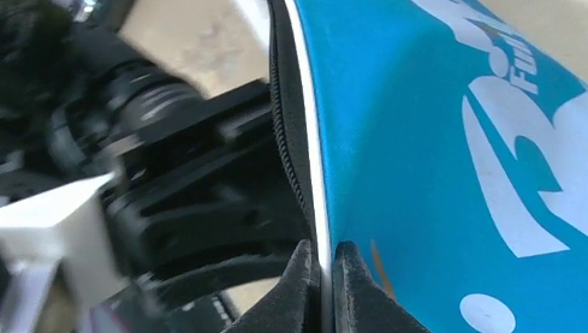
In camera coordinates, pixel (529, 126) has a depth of 0.232 meters.
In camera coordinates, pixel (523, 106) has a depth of 0.237 meters.
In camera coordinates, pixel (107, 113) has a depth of 0.228 meters.
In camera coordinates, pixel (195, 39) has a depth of 0.579 meters.
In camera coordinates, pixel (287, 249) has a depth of 0.209 meters.
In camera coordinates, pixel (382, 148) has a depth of 0.167 meters.
